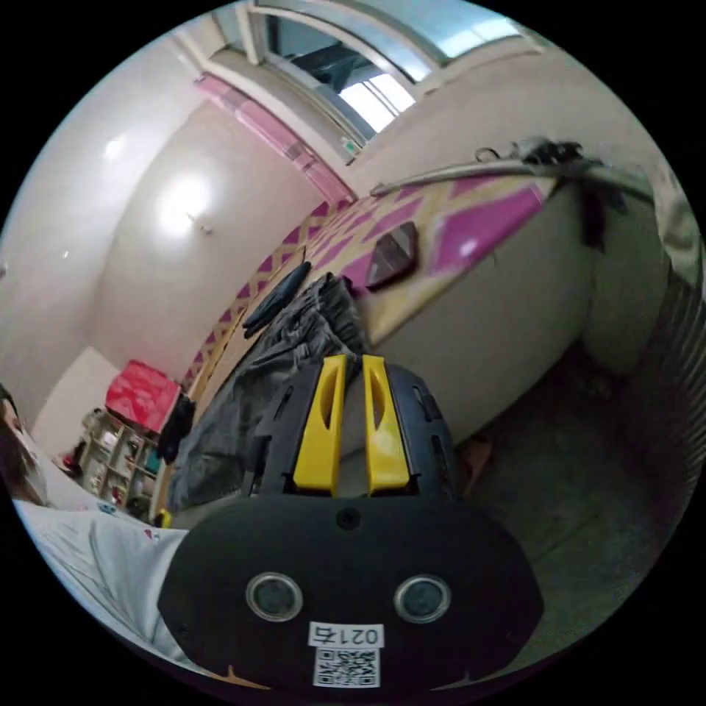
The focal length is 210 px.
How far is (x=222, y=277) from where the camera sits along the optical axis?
2.018 meters

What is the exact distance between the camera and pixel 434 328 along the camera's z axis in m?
0.224

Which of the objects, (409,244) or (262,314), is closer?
(409,244)

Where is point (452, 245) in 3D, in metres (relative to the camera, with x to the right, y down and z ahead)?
(0.127, -0.148, 0.235)

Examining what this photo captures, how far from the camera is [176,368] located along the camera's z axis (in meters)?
2.491

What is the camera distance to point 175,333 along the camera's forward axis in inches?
87.31

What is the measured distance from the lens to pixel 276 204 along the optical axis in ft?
5.616

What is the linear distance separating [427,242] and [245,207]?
2314 mm

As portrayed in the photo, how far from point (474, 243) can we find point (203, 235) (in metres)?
2.629

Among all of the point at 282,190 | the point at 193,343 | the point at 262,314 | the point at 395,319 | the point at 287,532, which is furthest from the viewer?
the point at 193,343

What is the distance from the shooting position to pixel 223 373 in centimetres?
98.1

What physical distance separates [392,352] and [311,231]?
2.237 metres

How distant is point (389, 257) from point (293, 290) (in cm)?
53.8

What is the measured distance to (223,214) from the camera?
162.0cm

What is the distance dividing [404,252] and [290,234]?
2.156 meters

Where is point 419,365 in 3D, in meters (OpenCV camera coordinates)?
(0.076, 0.009, 0.246)

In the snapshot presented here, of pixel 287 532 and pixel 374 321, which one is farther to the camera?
pixel 374 321

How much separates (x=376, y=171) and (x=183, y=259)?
89.71 inches

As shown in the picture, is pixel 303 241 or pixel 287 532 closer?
pixel 287 532

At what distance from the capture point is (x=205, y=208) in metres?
1.517

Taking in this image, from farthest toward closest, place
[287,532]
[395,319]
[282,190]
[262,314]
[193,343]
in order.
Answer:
[193,343] → [282,190] → [262,314] → [395,319] → [287,532]

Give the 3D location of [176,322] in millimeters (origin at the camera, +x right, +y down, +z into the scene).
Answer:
(-2385, -470, 2145)

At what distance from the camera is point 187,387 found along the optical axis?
104.64 inches
